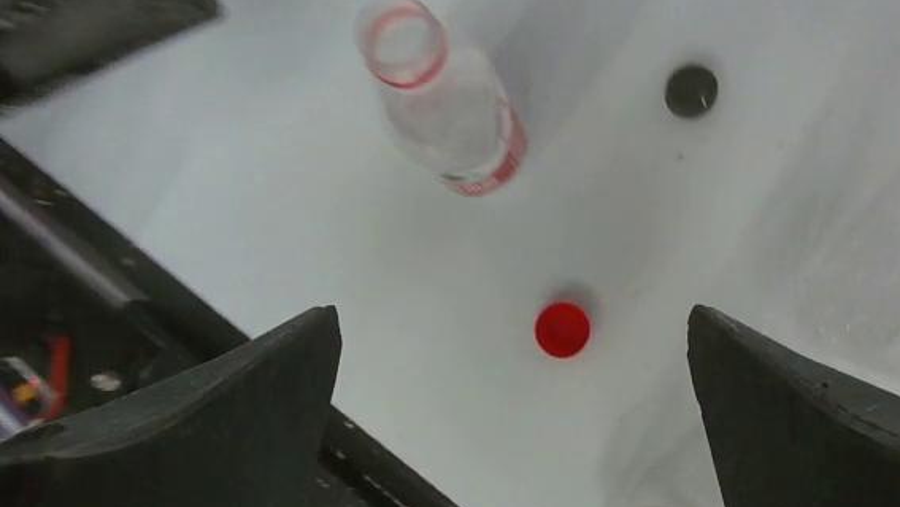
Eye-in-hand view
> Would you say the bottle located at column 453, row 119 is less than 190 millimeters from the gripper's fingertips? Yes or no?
yes
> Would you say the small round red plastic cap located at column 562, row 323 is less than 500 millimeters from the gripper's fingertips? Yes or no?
yes
